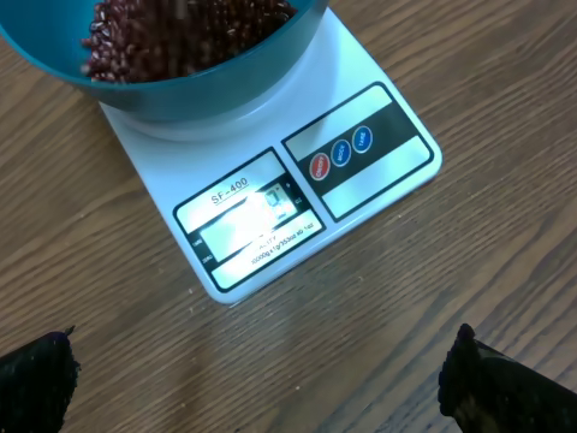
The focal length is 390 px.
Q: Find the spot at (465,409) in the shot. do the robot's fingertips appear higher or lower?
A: higher
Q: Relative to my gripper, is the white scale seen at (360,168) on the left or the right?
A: right
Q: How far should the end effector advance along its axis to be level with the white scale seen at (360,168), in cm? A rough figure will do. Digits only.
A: 14
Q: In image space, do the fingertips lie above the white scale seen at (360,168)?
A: no
